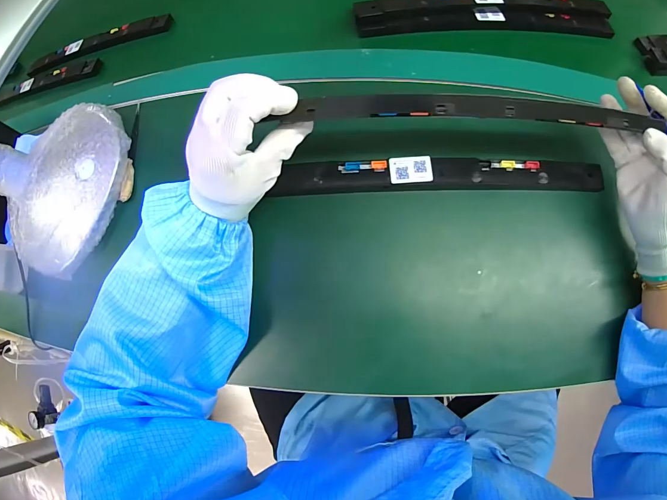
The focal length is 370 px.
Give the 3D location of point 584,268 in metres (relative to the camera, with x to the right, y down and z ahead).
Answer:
(0.233, 0.017, 0.284)

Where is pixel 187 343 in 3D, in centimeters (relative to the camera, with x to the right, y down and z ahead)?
(-12.8, 8.0, 29.4)

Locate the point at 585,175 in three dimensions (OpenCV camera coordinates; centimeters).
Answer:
(23.6, -7.2, 28.2)

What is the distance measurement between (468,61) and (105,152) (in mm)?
384

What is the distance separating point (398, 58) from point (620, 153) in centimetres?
23.3

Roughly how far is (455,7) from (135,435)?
0.51 meters

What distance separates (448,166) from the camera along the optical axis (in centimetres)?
29.6

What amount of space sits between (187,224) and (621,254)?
39.7cm

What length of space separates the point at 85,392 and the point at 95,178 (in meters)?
0.22

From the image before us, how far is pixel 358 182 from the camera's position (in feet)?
1.01

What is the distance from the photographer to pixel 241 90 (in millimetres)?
218

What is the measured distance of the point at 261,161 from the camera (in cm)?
25.9

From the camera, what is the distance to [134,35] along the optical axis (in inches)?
15.55

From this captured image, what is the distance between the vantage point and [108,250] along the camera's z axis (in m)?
0.37

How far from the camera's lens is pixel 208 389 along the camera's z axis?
31.0 cm

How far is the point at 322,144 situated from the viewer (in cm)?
31.3

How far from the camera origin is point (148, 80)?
14.90 inches

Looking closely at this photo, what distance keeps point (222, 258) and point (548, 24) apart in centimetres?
45.0
